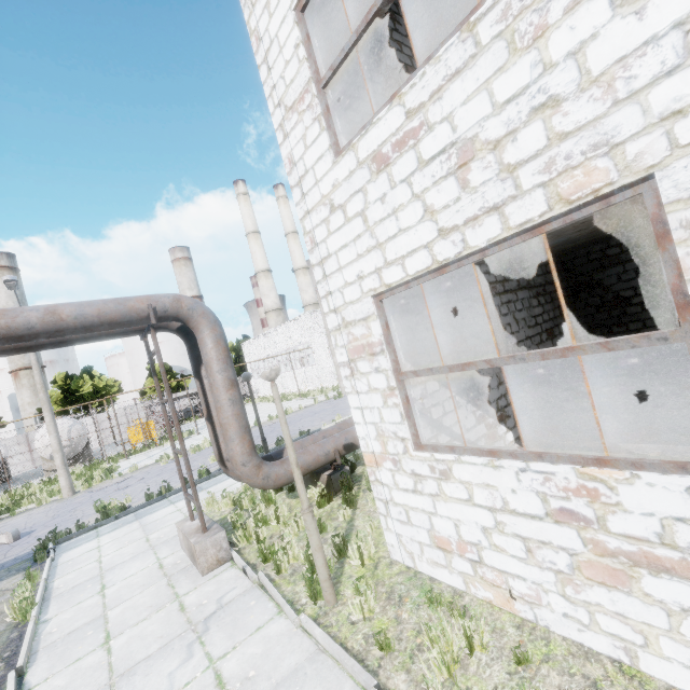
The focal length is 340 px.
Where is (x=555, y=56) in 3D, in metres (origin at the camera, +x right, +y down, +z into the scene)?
(1.57, -2.15, 2.57)

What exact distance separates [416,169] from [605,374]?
907 centimetres

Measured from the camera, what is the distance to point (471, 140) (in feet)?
10.4

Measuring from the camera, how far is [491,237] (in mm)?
3201

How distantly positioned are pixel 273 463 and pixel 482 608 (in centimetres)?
489

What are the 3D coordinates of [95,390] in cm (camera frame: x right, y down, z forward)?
(-3113, 572, 4303)

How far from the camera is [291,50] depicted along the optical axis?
4.81 metres

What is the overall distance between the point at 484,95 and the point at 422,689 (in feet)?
18.0

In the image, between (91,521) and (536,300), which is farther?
(91,521)

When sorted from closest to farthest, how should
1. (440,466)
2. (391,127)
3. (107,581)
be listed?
(391,127)
(440,466)
(107,581)

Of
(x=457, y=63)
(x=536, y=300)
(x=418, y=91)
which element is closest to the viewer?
(x=457, y=63)

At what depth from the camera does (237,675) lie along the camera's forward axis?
4.00m

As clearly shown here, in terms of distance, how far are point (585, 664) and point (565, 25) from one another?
526cm

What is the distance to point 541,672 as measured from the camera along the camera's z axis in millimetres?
3154

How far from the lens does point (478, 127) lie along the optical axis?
310 cm

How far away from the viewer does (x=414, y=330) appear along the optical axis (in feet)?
20.3

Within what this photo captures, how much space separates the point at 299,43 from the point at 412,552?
285 inches

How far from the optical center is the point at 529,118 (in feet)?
9.10

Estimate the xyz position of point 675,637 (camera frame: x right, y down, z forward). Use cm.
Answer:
(260, 230, 271)

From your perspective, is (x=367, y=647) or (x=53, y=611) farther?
(x=53, y=611)

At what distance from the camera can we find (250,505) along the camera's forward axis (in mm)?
9148

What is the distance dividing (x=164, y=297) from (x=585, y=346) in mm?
6876

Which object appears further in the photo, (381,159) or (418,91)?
(381,159)
